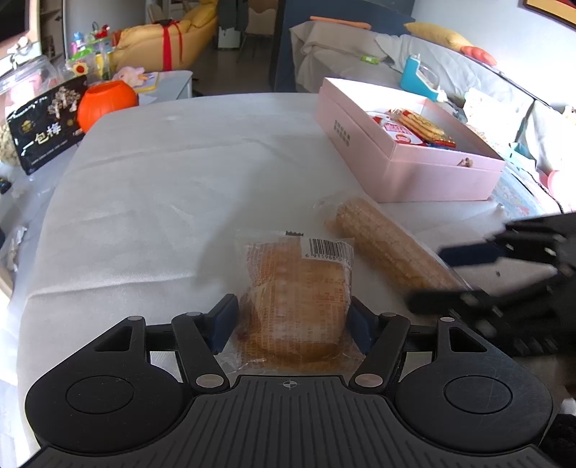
(1) Along the viewing direction, how far away is the spot at pixel (348, 61) in cm? A rough figure will do. Just the number.
Solution: 115
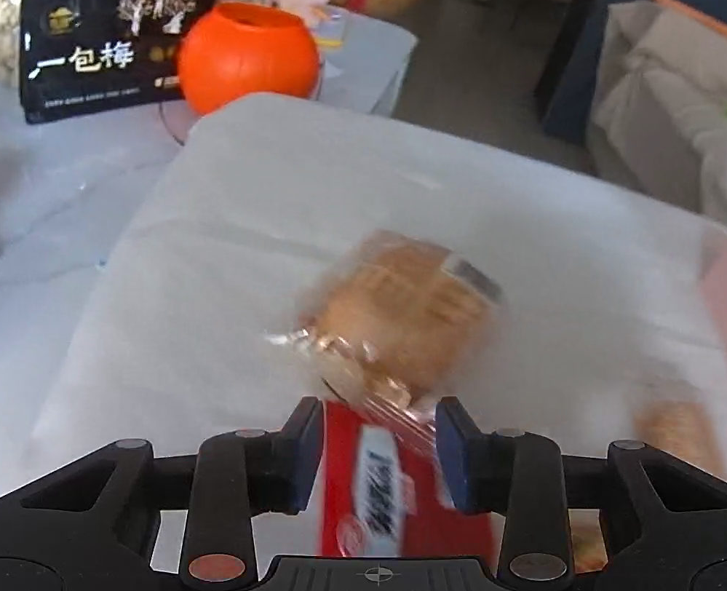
(2) Along the viewing direction, how far away is the spot at pixel (431, 570) in cm? A rough figure will do. Just the number.
Solution: 6
